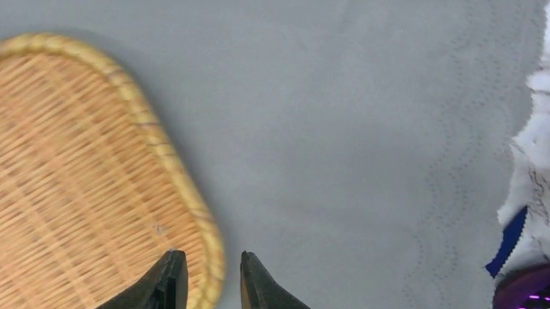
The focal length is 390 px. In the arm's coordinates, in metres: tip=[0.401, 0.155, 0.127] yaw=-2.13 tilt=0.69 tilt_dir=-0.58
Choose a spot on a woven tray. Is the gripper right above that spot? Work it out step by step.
Woven tray: pixel (21, 196)
Going straight down, the gripper lands at: (216, 209)
Gap right in the image: about -0.119 m
Gap up in the image: about 0.011 m
Image right, in the arm's axes = (cos(yaw), sin(yaw)) = (cos(-2.13), sin(-2.13)) = (-0.531, -0.848)
Image up, in the arm's axes = (-sin(yaw), cos(yaw)) = (0.848, -0.531)
Move = gap right * image right + gap up * image up = -0.119 * (-0.531, -0.848) + 0.011 * (0.848, -0.531) = (0.073, 0.095) m
New position = tip + move = (0.401, 0.155) + (0.073, 0.095) = (0.474, 0.250) m
Length of the move = sqrt(0.073^2 + 0.095^2) = 0.120 m
Lined up (within 0.02 m)? 0.120 >= 0.02, so no
